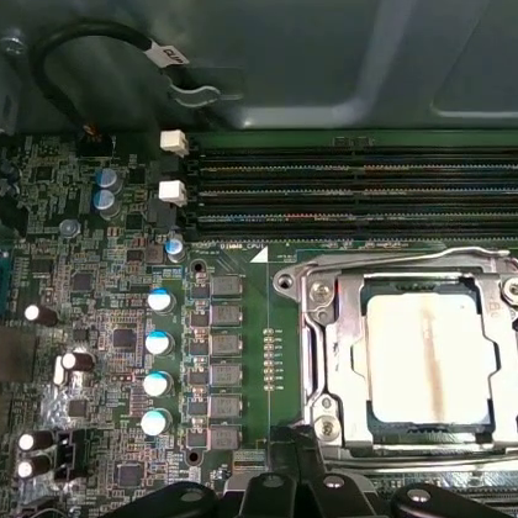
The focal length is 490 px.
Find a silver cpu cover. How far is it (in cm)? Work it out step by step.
Position in the image: (422, 370)
Edge pixels: (420, 255), (431, 469)
Size in the image = √((431 - 420)² + (469 - 255)²) = 214 px
True size ≈ 7.3 cm
Distance = focal length × true size / size in the image = 490 × 7.3 / 214 = 16.7 cm
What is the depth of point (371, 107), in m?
0.187
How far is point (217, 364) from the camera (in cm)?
16.7
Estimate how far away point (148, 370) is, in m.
0.171
